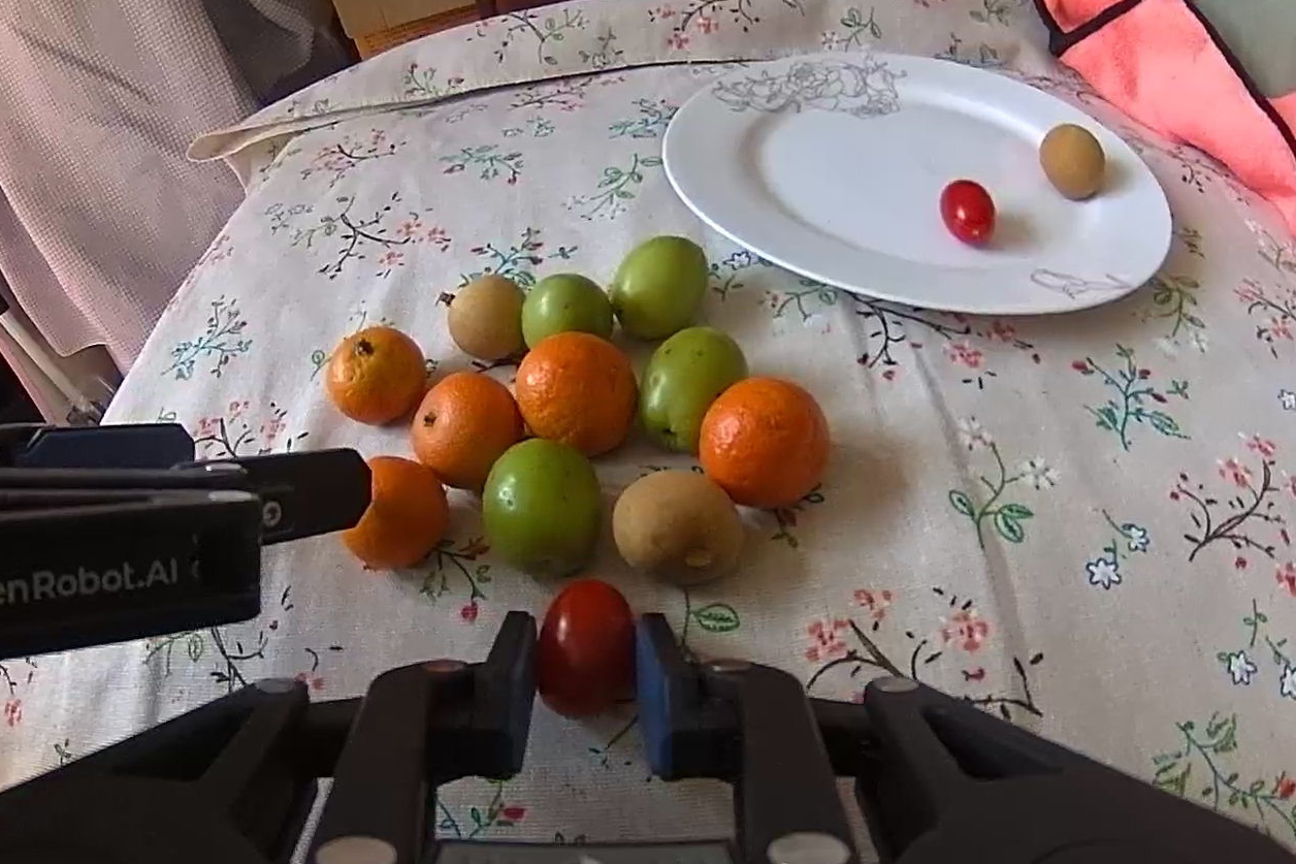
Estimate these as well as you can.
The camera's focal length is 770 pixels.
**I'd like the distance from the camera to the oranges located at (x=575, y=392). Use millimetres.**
Approx. 193 mm.

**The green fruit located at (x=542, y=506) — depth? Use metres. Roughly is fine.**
Approx. 0.18 m.

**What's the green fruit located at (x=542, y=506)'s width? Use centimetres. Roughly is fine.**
Approx. 3 cm.

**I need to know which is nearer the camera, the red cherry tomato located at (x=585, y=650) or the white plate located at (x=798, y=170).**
The red cherry tomato.

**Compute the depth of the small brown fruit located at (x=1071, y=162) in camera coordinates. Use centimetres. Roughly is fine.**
Approx. 23 cm.

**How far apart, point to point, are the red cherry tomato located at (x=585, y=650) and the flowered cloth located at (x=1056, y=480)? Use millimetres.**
Approx. 134 mm.

